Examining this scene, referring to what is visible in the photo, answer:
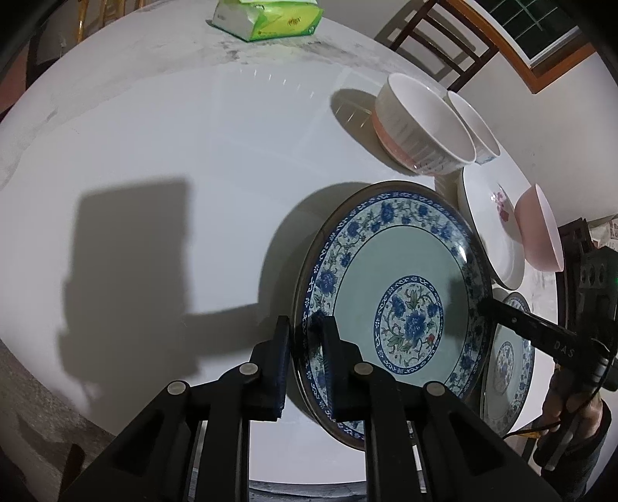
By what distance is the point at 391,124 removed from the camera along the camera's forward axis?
0.17 m

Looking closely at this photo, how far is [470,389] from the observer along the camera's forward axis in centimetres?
15.1

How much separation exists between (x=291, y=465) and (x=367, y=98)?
364mm

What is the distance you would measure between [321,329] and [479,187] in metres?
0.31

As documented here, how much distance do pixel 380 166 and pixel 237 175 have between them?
5.15 inches

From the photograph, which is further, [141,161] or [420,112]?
[420,112]

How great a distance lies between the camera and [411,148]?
0.17m

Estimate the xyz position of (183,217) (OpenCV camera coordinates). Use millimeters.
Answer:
(-77, -28, 131)

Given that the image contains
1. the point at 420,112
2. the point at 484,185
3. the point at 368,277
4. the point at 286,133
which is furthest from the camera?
the point at 484,185

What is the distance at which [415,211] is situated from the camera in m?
0.16

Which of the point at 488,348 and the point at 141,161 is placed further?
the point at 488,348

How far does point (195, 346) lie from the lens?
0.383 feet

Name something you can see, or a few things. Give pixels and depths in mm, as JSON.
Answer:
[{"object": "blue floral plate", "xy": [405, 309], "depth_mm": 157}, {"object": "white counter", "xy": [173, 135], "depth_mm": 140}]

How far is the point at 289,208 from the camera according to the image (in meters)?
0.16

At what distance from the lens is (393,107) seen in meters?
0.15

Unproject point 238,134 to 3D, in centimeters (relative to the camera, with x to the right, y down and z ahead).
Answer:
(-5.3, -9.8, 15.9)

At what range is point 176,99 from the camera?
14.7cm

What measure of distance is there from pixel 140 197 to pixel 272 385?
139mm
